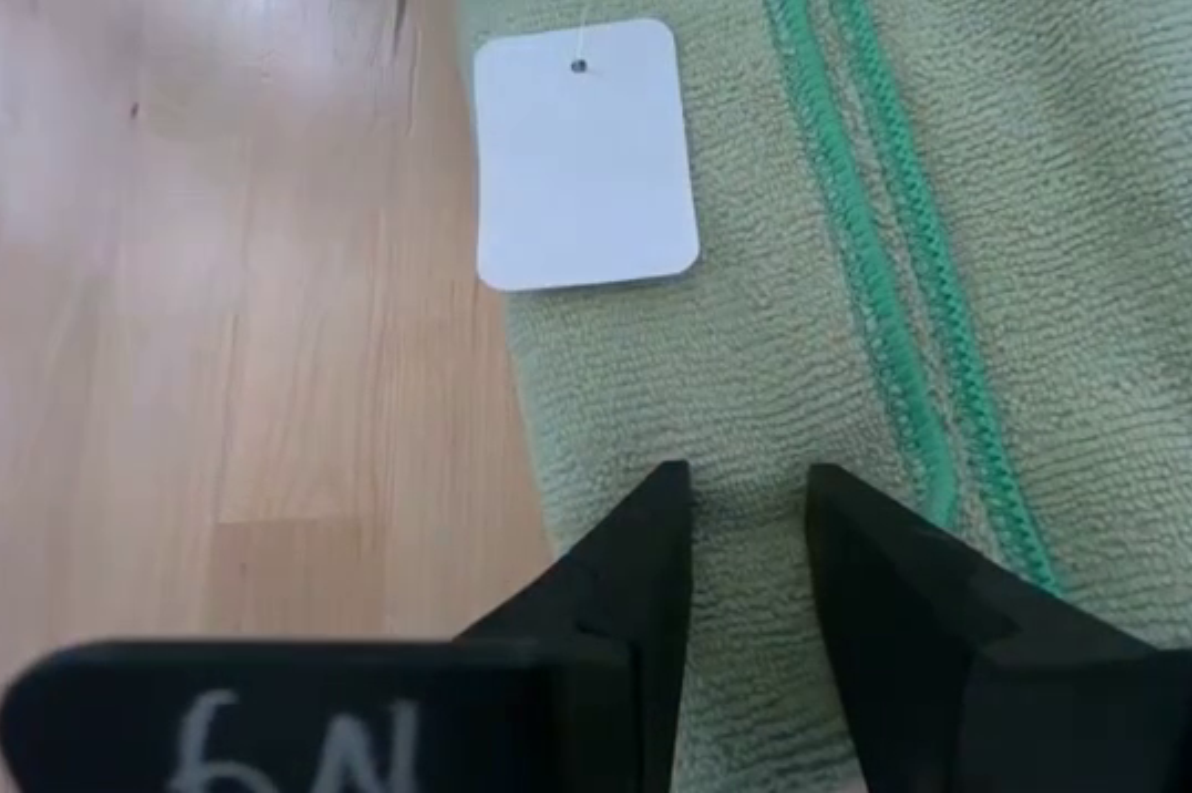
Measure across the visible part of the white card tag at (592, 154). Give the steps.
Actual size ≈ 3.9 cm
Opposite edges: (476, 168), (688, 143)
Size in the image = sqrt((688 - 476)^2 + (168 - 143)^2) = 213 px
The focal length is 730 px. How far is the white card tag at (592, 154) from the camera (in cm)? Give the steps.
Distance = focal length * actual size / size in the image = 730 * 3.9 / 213 = 13.4 cm
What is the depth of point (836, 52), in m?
0.129
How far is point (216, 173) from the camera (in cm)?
17.9
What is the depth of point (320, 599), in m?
0.143
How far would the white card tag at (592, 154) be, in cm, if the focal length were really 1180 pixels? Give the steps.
Distance = focal length * actual size / size in the image = 1180 * 3.9 / 213 = 21.6 cm
